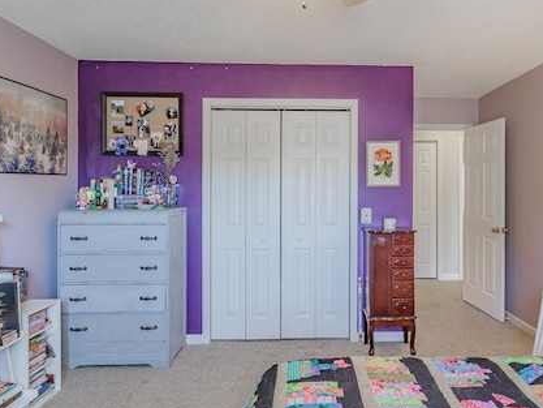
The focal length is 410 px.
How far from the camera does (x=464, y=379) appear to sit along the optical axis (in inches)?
61.0

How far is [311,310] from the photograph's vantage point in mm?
3592

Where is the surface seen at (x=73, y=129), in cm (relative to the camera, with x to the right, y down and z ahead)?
(-162, -62, 362)

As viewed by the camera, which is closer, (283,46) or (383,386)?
(383,386)

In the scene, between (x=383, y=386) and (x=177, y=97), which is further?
(x=177, y=97)

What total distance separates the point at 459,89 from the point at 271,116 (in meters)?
2.14

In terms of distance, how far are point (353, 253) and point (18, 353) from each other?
2397mm

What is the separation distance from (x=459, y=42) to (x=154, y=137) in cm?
259

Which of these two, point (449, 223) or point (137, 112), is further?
point (449, 223)

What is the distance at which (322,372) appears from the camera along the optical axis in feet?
5.59

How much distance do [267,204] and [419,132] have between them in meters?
3.27

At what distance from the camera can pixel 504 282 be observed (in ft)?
12.5

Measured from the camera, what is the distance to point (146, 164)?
3675mm

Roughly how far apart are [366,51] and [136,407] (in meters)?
2.95

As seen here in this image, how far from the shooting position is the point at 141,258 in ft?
10.4

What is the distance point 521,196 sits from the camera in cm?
363

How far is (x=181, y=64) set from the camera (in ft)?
11.9

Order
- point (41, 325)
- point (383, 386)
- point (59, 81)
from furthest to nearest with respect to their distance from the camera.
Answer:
point (59, 81) > point (41, 325) > point (383, 386)

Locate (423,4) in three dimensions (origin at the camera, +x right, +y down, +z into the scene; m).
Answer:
(0.90, -1.18, 2.26)

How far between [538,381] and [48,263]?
10.7ft

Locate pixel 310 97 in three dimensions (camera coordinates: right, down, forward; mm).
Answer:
(353, -939, 3517)

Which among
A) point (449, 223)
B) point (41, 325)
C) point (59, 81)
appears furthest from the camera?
point (449, 223)

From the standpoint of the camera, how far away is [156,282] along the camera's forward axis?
317 cm
